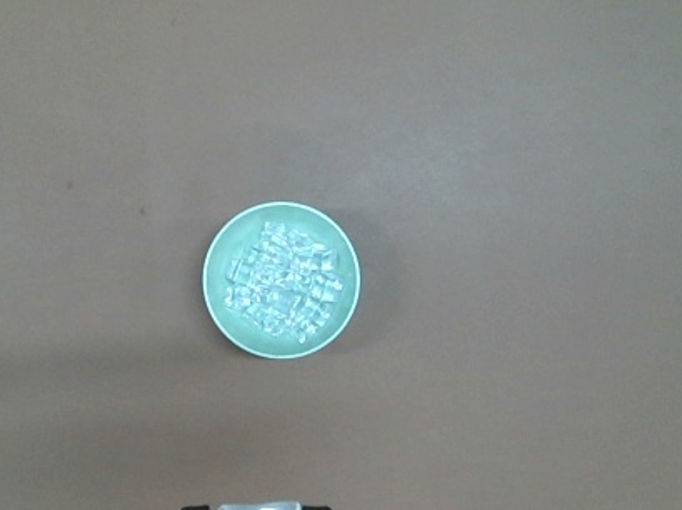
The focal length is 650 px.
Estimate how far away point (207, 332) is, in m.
0.61
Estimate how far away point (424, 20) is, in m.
0.58
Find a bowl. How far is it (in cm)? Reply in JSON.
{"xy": [282, 280], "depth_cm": 57.9}
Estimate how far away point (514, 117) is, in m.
0.59
